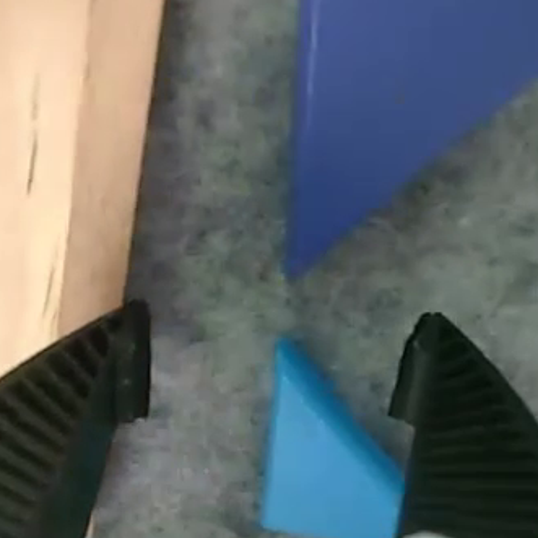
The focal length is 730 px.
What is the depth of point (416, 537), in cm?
7.9
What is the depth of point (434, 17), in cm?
10.9
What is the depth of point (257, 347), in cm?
13.1
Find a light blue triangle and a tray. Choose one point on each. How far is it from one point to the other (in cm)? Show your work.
Light blue triangle: at (321, 460), depth ≈ 13.2 cm
Tray: at (114, 62), depth ≈ 11.5 cm
Gap in the image plane ≈ 7.7 cm
Depth gap = 13.2 − 11.5 = 1.7 cm
Straight-line distance = √(gap in the image plane² + depth gap²) = √(7.7² + 1.7²) = 7.9 cm
